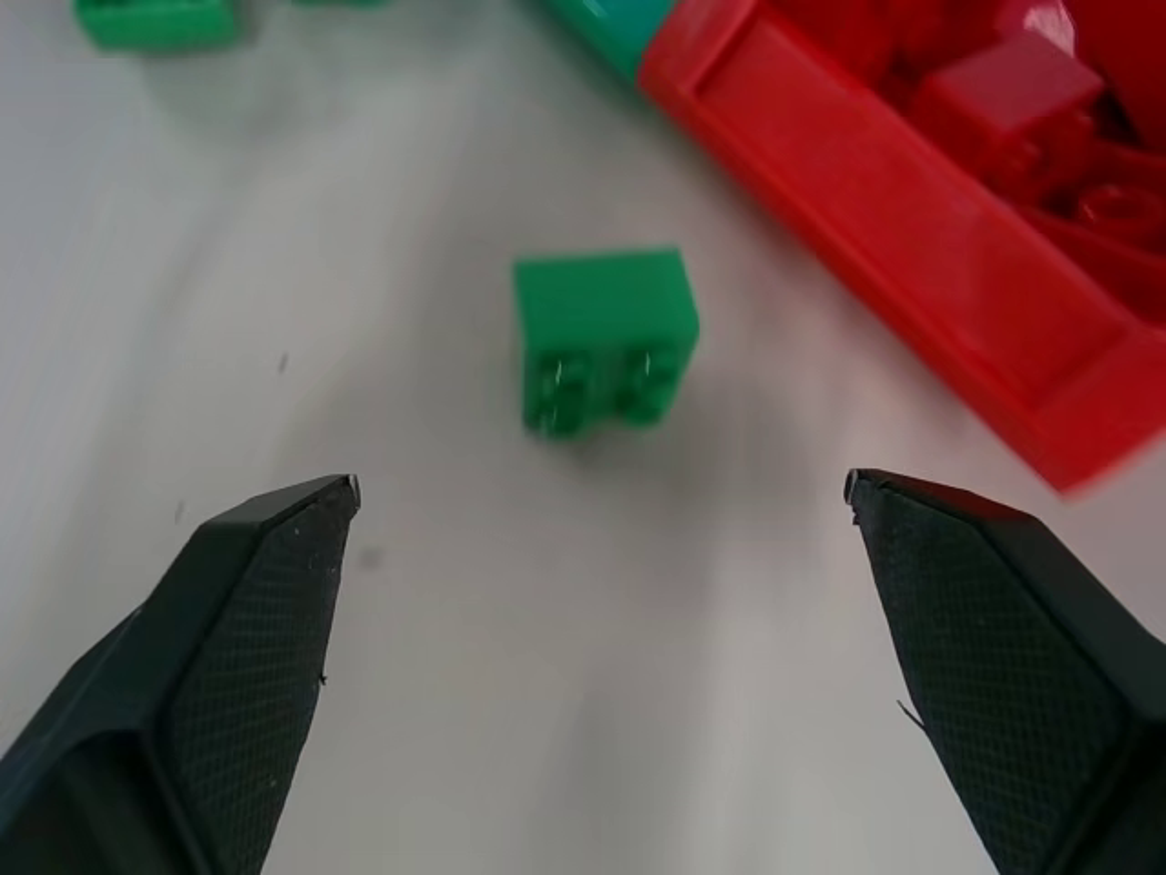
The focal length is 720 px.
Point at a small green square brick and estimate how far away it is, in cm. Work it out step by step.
Pixel: (609, 319)
Endpoints: (523, 351), (696, 337)
Span in the image = √((696 - 523)² + (351 - 337)²) = 174 px
Actual span ≈ 2.8 cm
Depth = focal length × actual span / span in the image = 720 × 2.8 / 174 = 11.6 cm
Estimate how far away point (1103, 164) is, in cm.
13.7
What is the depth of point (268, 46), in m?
0.18
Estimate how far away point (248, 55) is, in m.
0.18
